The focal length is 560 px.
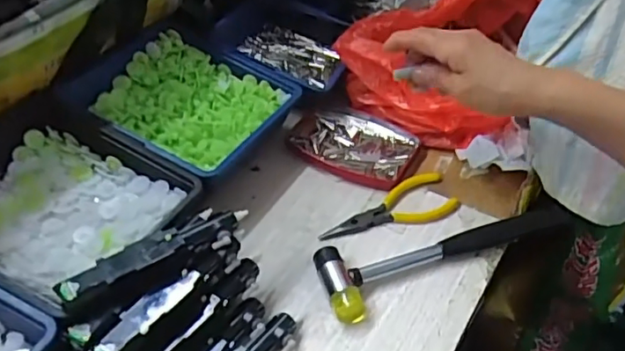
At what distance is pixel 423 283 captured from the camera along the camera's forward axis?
44.6 cm

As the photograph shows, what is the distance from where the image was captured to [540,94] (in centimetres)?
39.0

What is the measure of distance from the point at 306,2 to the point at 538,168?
1.095 ft

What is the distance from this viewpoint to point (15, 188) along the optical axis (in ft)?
1.534

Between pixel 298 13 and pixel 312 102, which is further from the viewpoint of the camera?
pixel 298 13

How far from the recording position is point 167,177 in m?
0.470

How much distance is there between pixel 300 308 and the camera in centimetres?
43.7

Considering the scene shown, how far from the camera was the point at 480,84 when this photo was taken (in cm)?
40.6

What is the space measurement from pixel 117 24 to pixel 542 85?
1.240 feet

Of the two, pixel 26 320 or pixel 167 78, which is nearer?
pixel 26 320

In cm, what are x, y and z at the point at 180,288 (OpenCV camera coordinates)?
(-8.9, 7.7, 39.1)

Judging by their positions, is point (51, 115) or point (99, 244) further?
point (51, 115)

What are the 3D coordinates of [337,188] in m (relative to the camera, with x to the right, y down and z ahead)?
(0.024, 0.013, 0.525)

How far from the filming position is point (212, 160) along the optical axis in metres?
0.513

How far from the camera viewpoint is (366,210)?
19.72 inches

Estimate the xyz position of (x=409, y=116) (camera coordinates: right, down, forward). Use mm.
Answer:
(96, -58, 542)

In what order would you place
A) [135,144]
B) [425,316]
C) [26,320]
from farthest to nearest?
[135,144]
[425,316]
[26,320]

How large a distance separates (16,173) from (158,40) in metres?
0.181

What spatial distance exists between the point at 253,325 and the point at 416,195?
0.648 ft

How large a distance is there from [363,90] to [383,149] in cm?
6.9

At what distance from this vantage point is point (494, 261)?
46.0 centimetres

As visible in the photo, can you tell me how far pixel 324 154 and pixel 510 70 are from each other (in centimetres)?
21.1

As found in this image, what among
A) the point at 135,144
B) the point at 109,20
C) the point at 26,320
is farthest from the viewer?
the point at 109,20
